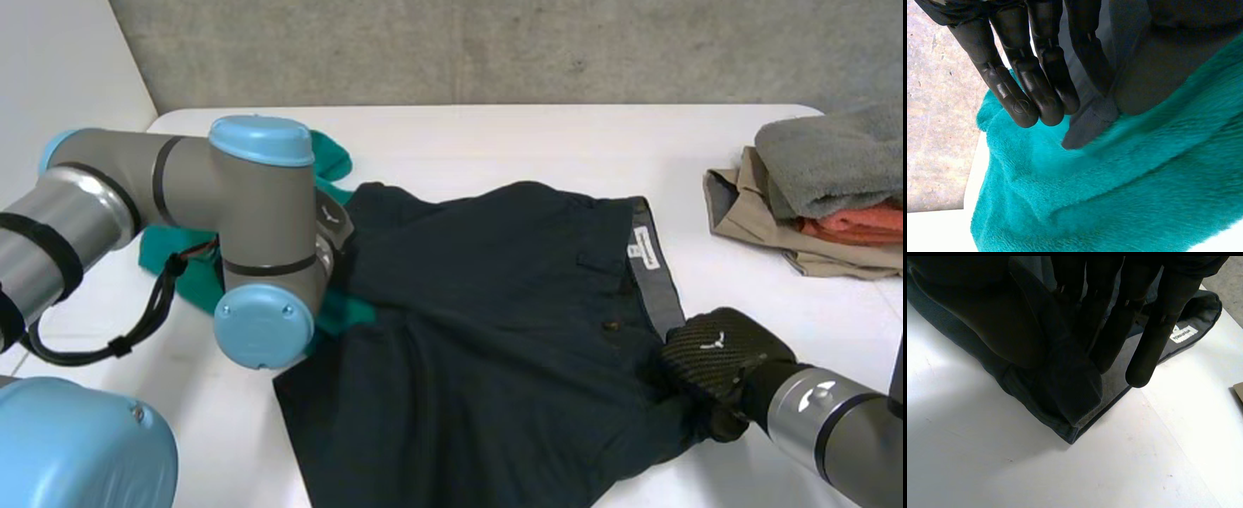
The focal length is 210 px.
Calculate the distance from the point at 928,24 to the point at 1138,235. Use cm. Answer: 55.1
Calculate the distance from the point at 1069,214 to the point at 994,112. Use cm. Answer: 20.4
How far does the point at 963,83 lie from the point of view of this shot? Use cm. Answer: 50.6
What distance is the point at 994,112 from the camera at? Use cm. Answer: 30.8
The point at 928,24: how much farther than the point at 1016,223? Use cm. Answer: 21.3
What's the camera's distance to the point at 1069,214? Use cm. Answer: 17.0
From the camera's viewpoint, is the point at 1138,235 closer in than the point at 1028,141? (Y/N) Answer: Y
